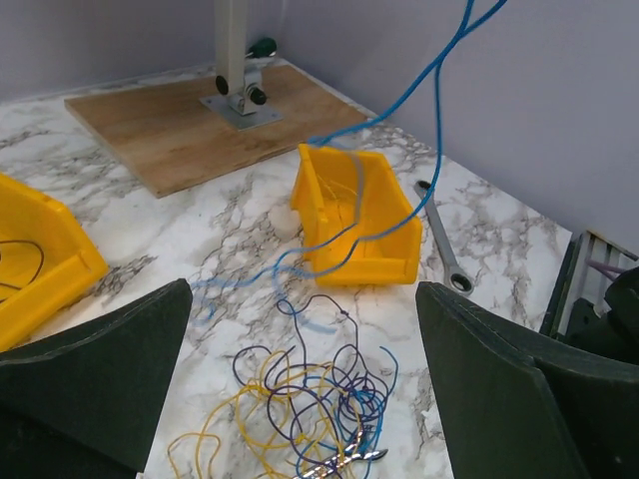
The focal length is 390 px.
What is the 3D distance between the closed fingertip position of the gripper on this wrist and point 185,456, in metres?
0.220

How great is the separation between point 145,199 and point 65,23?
11.59 inches

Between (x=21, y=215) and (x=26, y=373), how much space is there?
34.6 centimetres

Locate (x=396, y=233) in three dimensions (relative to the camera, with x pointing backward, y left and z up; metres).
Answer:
(-0.467, -0.089, 0.013)

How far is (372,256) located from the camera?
490 mm

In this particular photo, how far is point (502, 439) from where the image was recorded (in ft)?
0.282

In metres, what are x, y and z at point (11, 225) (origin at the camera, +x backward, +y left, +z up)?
(-0.357, 0.287, 0.018)

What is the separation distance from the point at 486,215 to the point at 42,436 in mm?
662

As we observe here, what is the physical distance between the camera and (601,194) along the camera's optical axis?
2.142ft

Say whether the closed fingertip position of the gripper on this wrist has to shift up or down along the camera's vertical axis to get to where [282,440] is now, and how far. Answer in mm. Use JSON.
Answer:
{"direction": "down", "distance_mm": 141}

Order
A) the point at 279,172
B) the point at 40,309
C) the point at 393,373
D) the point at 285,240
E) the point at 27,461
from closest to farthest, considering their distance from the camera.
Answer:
1. the point at 27,461
2. the point at 40,309
3. the point at 393,373
4. the point at 285,240
5. the point at 279,172

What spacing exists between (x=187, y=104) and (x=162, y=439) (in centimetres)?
48.7

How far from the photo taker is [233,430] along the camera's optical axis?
31.1 centimetres

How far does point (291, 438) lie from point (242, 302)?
139 mm

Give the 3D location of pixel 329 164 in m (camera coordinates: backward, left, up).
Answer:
(-0.506, -0.010, 0.104)

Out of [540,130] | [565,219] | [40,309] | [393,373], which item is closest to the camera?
[40,309]

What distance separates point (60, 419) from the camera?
0.252ft

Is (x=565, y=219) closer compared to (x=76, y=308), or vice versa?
(x=76, y=308)

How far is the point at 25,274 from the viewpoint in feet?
1.144

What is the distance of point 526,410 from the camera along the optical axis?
7.6 cm

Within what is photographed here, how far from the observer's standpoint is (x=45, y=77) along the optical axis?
1.795 ft

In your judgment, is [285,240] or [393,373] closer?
[393,373]

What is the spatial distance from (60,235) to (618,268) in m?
0.762

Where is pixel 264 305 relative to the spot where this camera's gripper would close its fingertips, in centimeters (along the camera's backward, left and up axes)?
(-25.3, 5.3, -4.5)

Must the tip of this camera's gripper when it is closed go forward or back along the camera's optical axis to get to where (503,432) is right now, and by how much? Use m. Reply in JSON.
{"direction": "back", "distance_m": 0.064}

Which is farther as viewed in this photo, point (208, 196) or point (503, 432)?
point (208, 196)

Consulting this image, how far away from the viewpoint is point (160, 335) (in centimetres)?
12.2
